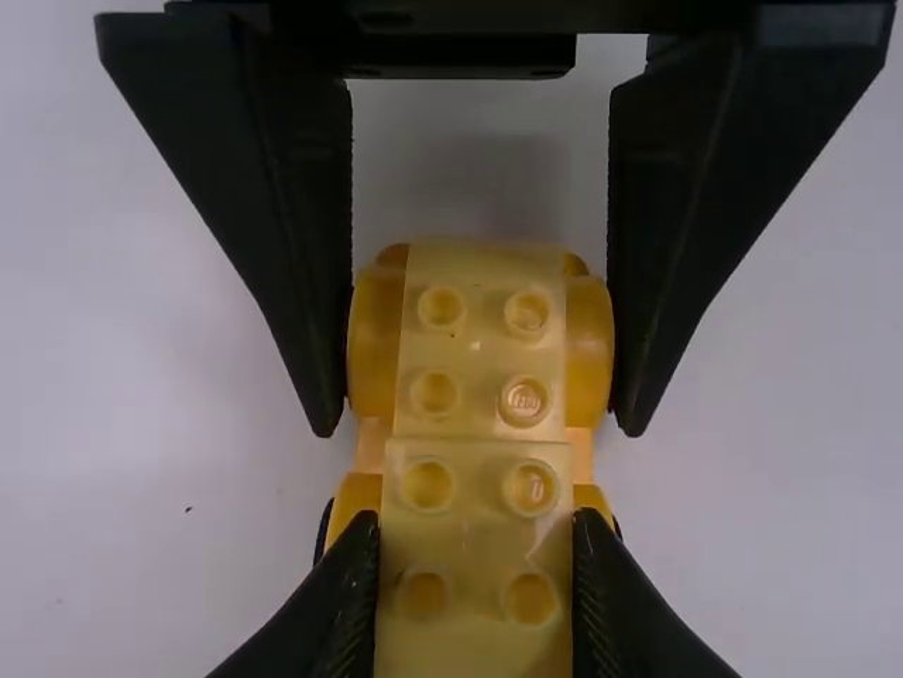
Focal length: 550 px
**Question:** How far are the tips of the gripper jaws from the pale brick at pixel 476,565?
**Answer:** 0.7 cm

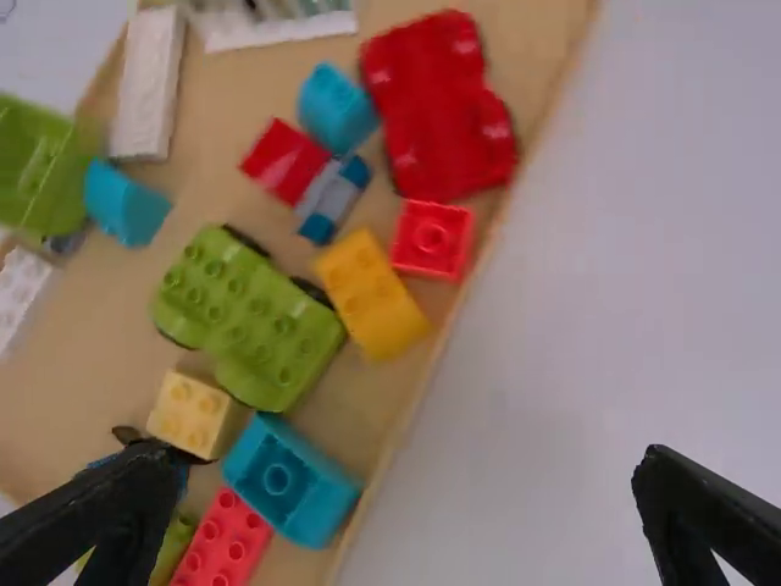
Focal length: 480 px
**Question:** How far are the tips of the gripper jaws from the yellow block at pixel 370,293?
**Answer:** 12.6 cm

